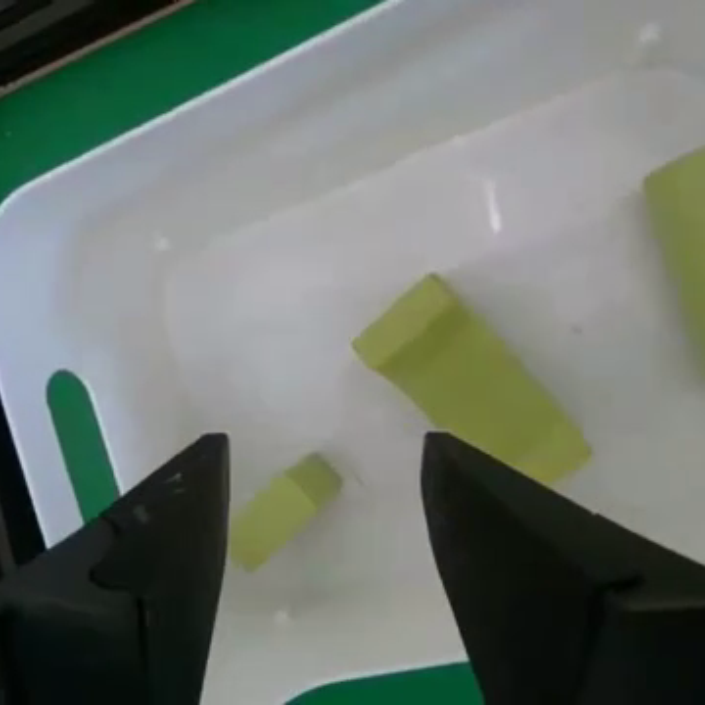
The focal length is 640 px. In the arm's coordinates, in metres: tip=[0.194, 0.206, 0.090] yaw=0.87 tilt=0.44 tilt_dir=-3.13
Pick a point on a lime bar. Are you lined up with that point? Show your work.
Lime bar: at (429, 345)
Spot straight below the gripper: (397, 411)
Gap right in the picture ≈ 0.011 m
Gap up in the picture ≈ 0.021 m
Picture right, in the arm's axes = (cos(yaw), sin(yaw)) = (cos(0.87), sin(0.87)) = (0.645, 0.764)
Picture up, in the arm's axes = (-sin(yaw), cos(yaw)) = (-0.764, 0.645)
Move = gap right · picture right + gap up · picture up = 0.011 · (0.645, 0.764) + 0.021 · (-0.764, 0.645) = (-0.009, 0.022) m
New position = tip + move = (0.194, 0.206) + (-0.009, 0.022) = (0.185, 0.228) m
Length of the move = √((-0.009)² + 0.022²) = 0.024 m
Lined up (within 0.02 m)? 0.024 ≥ 0.02, so no
